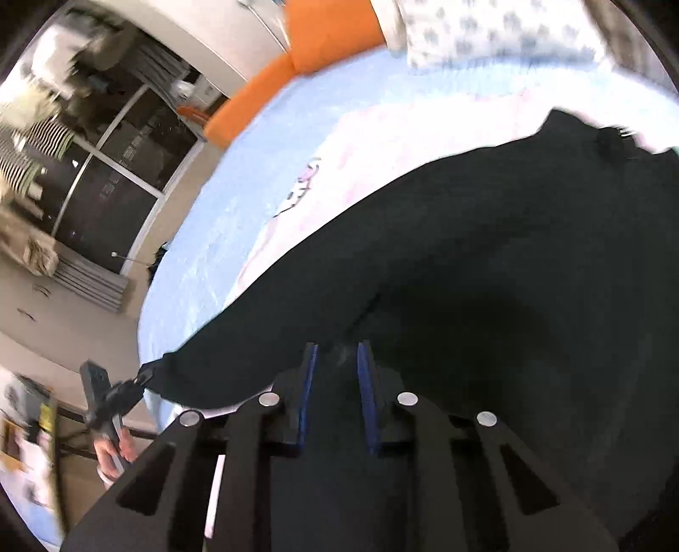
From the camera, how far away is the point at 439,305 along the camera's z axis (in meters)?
0.160

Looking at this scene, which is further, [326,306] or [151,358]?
[151,358]

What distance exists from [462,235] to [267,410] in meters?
0.160

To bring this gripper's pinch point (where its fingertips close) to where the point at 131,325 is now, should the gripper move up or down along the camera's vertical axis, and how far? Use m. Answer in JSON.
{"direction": "down", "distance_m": 0.372}

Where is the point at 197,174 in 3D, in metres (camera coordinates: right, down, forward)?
(-1.311, -1.012, 2.048)

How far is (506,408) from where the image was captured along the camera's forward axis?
108mm

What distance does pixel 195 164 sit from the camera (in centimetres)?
202.3

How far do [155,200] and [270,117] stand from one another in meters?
2.069

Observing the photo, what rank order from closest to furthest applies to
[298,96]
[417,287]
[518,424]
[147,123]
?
1. [518,424]
2. [417,287]
3. [298,96]
4. [147,123]

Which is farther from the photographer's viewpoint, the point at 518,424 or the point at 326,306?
the point at 326,306

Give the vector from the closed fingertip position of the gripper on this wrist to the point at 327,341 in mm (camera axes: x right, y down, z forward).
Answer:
(-9, 7, 67)

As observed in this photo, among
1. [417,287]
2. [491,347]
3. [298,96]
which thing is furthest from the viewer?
[298,96]

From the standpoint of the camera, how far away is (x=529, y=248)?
13.9 cm

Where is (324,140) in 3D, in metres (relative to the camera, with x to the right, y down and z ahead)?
(-0.026, -0.267, 0.442)

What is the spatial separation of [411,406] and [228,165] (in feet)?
2.720

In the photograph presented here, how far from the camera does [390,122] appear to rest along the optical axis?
363 mm

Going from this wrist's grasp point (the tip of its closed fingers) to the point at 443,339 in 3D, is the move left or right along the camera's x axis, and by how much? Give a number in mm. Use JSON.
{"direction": "right", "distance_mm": 63}

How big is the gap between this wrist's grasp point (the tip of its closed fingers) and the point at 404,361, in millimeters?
49

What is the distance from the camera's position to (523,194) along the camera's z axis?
153mm

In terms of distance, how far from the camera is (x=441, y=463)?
0.173ft

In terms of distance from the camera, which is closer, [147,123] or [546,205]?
[546,205]

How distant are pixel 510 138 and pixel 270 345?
1.130 ft

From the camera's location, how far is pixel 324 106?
52.1 centimetres

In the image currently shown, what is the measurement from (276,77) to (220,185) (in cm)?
48.0

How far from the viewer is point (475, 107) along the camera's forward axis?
0.905 ft

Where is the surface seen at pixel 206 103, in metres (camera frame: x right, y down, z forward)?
(-0.831, -1.138, 1.218)

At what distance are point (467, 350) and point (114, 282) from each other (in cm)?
279.7
